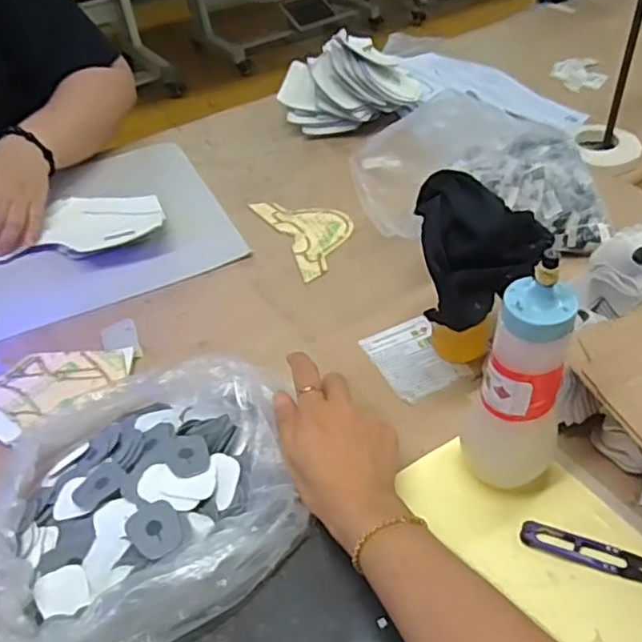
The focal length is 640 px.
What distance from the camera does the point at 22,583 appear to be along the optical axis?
0.42 m

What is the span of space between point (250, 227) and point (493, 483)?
1.390 ft

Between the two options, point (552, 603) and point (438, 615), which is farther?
point (552, 603)

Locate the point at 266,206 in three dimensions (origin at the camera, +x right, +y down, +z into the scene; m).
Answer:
(-0.065, -0.138, 0.801)

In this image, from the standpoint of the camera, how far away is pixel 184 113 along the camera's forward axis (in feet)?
8.63

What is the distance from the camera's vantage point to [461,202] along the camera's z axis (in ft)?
1.60

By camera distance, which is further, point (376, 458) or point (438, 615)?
point (376, 458)

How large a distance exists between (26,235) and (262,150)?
1.041ft

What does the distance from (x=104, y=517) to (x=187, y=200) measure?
45.2 cm

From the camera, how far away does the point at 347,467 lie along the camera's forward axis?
1.444 ft

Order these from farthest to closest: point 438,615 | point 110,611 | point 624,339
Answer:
point 624,339 > point 110,611 > point 438,615

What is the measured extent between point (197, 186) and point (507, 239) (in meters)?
0.47

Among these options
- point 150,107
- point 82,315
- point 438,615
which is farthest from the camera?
point 150,107

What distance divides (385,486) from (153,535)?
163mm

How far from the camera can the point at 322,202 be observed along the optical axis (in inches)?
32.07

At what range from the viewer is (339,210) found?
78.6 centimetres

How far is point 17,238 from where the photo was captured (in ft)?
2.47

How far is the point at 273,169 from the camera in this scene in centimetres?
86.3

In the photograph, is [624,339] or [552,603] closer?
[552,603]

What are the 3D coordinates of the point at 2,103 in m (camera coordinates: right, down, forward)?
(-0.391, -0.266, 0.855)

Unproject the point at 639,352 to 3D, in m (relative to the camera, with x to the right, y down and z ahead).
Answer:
(0.241, 0.024, 0.470)

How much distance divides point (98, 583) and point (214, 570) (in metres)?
0.09

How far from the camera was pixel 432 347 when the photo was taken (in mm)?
601
